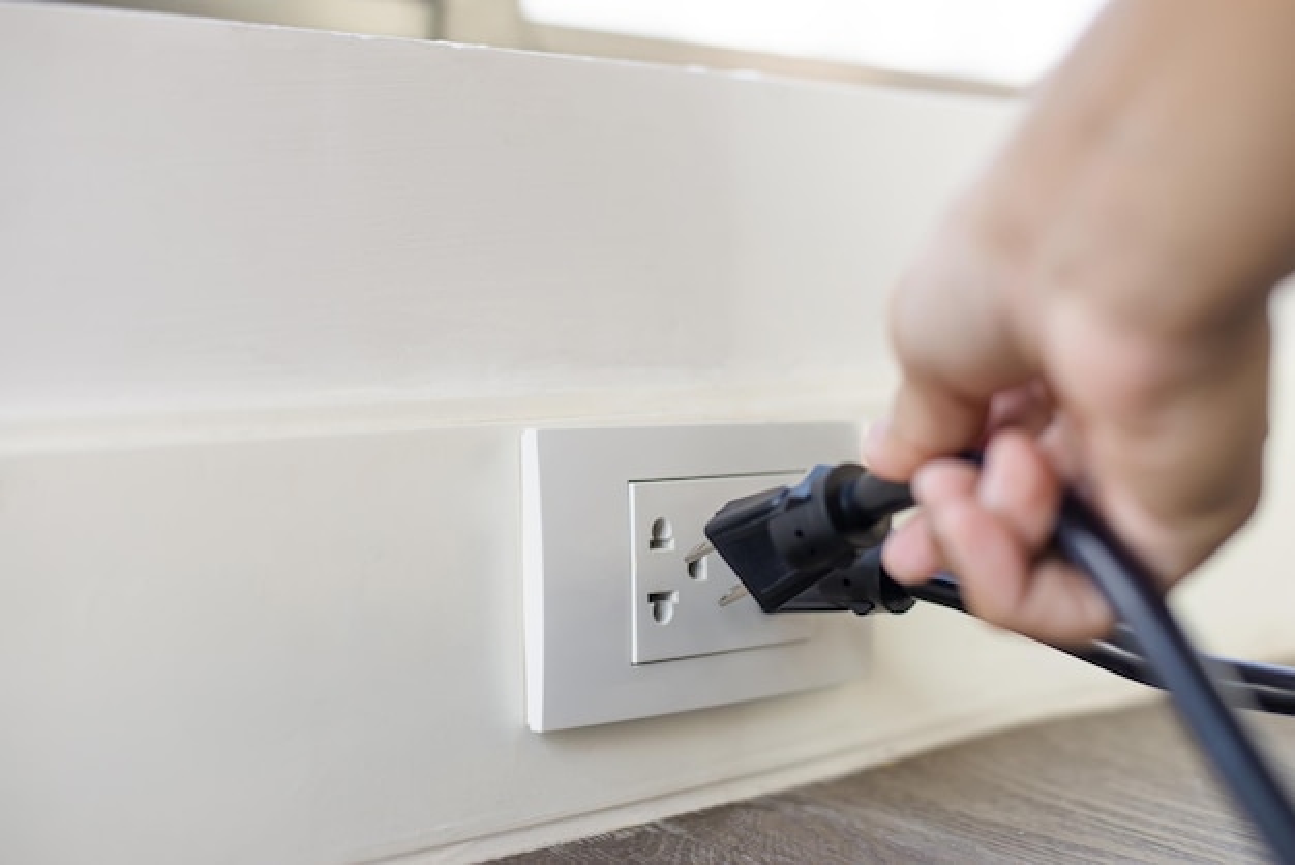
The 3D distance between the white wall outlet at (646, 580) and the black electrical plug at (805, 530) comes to 7 cm.
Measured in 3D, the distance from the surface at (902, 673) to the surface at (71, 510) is 24 cm.
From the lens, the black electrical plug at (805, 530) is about 43 cm away.
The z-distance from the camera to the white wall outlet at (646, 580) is 49 cm.
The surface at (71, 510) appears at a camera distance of 42 cm.
